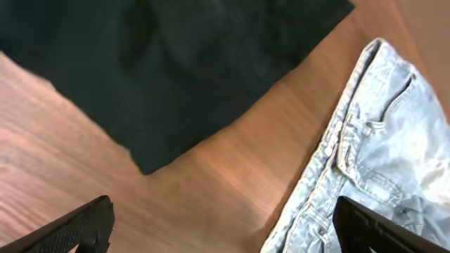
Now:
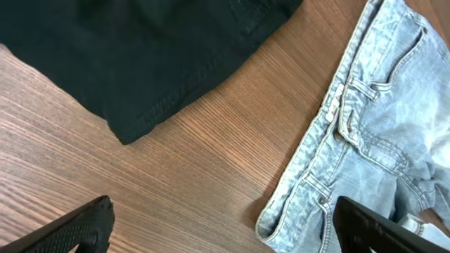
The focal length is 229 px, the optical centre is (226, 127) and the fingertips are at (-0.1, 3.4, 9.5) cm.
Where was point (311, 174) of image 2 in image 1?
[312, 206]
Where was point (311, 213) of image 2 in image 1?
[311, 244]
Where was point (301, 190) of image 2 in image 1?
[302, 221]
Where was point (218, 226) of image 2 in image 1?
out of view
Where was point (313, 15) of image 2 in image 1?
[317, 59]
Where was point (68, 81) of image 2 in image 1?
[101, 114]
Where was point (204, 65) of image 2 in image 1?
[222, 104]
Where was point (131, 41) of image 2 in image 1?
[162, 84]
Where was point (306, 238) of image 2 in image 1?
out of view
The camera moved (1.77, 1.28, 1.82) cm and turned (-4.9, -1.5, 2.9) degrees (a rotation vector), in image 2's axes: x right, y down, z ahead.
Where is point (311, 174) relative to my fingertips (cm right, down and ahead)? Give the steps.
In image 1: (312, 206)
Lens distortion: small
Without the rotation = (312, 206) rotated by (4.9, 1.5, -2.9) degrees = (320, 181)
Disparity in x = 320 - 311 = 9 px, too small to triangulate
Estimated depth: about 28.5 cm
Right of the camera = (x - centre x) * depth / focal length = (311 - 226) * 28.5 / 229 = 10.6 cm
Down from the camera = (y - centre y) * depth / focal length = (174 - 127) * 28.5 / 229 = 5.8 cm
From the fingertips = (right, down, depth) - fingertips = (10.6, 5.8, 28.5) - (-0.1, 3.4, 9.5) = (10.7, 2.4, 19.0) cm
Between the fingers? no
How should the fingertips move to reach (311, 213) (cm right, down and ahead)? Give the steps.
In image 1: (311, 244)
Lens distortion: small
Without the rotation = (311, 244) rotated by (4.9, 1.5, -2.9) degrees = (320, 217)
Disparity in x = 320 - 311 = 9 px, too small to triangulate
Estimated depth: about 29.2 cm
Right of the camera: about 11.0 cm
Down from the camera: about 11.1 cm
From the fingertips = (right, down, depth) - fingertips = (11.0, 11.1, 29.2) - (-0.1, 3.4, 9.5) = (11.1, 7.7, 19.7) cm
Between the fingers? no
